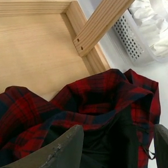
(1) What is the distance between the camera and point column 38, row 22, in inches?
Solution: 21.5 inches
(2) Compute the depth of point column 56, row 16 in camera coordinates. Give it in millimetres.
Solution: 575 millimetres
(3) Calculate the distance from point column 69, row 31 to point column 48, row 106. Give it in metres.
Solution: 0.260 metres
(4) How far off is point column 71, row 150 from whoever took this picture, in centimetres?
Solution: 11.8 centimetres
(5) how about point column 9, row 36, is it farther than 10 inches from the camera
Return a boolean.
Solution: true
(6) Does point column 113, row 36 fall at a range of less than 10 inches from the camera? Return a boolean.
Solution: false
